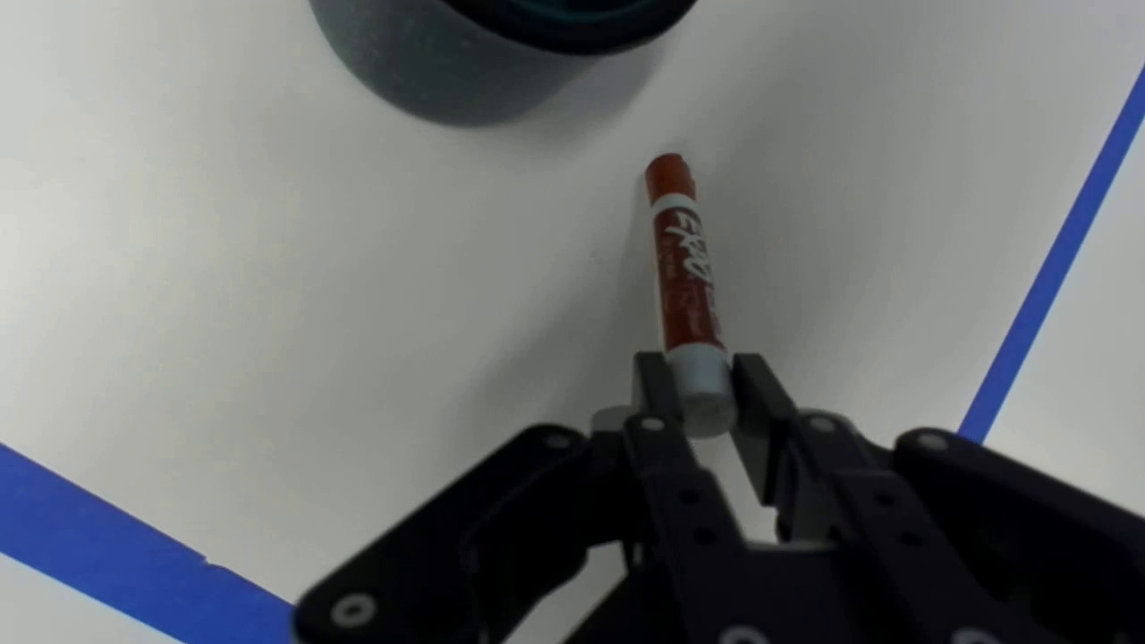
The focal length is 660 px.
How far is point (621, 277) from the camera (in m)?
0.266
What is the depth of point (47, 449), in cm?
18.6
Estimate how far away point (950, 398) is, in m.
0.364
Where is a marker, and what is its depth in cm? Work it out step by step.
Pixel: (690, 338)
Endpoints: (658, 301), (714, 291)
Size in the image = sqrt((714 - 658)^2 + (301 - 291)^2) = 57 px
Actual size: about 1.5 cm
Distance = focal length * actual size / size in the image = 660 * 1.5 / 57 = 17.4 cm
